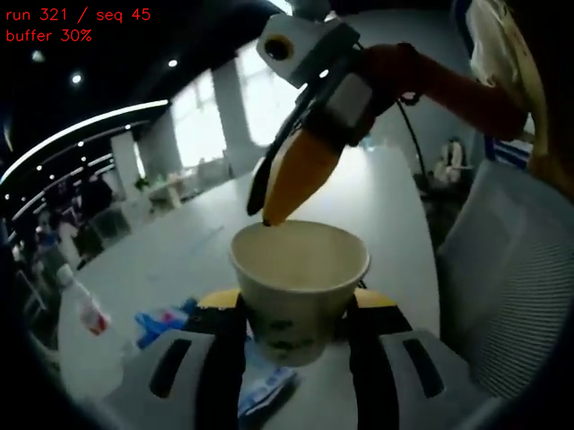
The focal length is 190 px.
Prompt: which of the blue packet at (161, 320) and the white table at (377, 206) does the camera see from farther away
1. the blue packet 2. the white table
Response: 2

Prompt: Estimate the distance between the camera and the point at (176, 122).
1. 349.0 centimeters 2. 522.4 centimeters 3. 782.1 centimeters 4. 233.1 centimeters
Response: 1

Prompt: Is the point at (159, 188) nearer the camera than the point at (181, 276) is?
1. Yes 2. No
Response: 2

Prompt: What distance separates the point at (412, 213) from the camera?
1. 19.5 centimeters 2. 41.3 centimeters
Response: 2

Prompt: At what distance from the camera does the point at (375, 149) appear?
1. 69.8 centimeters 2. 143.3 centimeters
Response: 2

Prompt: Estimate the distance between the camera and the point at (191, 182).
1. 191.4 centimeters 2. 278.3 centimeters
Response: 2

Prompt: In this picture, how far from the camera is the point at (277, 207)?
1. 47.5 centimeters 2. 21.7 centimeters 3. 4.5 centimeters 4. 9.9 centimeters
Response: 4

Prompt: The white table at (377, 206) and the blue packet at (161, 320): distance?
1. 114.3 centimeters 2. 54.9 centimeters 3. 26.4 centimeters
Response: 2

